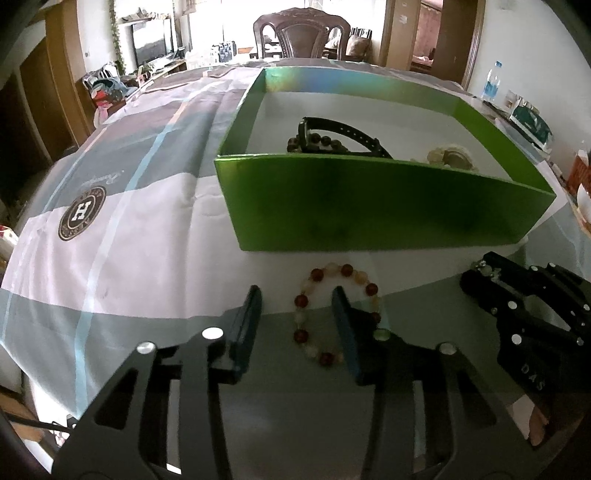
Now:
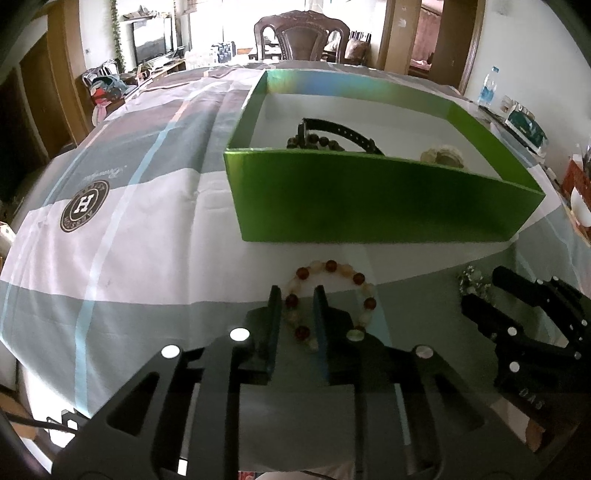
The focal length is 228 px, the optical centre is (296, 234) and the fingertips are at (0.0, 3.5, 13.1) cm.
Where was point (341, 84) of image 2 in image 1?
[343, 81]
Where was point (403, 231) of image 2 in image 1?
[410, 237]
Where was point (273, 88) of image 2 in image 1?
[272, 86]
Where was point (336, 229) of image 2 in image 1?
[339, 236]
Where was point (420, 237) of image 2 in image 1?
[428, 243]
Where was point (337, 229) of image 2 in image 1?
[340, 236]
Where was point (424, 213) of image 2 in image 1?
[433, 218]
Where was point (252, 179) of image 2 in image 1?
[247, 186]
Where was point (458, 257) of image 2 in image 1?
[467, 263]
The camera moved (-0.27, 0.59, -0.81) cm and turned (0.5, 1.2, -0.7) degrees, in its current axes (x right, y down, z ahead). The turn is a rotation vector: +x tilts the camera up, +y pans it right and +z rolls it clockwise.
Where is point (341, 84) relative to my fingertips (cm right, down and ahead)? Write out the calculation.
Match in image 1: (343, 81)
Lens distortion: too large to triangulate
Depth: about 23.5 cm
Right of the camera: about 5.7 cm
Down from the camera: about -18.6 cm
From the fingertips = (right, down, depth) - fingertips = (5.7, -18.6, 23.5) - (0.0, 3.5, 13.1) = (5.7, -22.1, 10.4) cm
Would the fingertips close on that exact spot? no
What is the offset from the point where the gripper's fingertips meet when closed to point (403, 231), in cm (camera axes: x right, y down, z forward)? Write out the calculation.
Match in image 1: (410, 237)
Lens distortion: small
Without the rotation = (410, 237) rotated by (-0.5, -1.2, 0.7) degrees = (404, 240)
Shift in y = 240 - 231 = 9 px, too small to triangulate
Depth: about 14.9 cm
Right of the camera: about 7.6 cm
Down from the camera: about -0.2 cm
From the fingertips = (right, down, depth) - fingertips = (7.6, -0.2, 14.9) - (0.0, 3.5, 13.1) = (7.6, -3.7, 1.8) cm
Would the fingertips close on that exact spot? no
